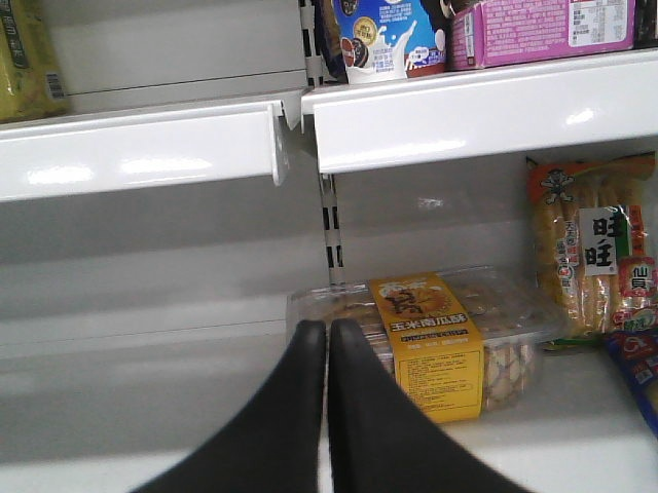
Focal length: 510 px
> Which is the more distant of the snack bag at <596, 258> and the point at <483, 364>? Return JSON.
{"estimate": "snack bag at <596, 258>"}
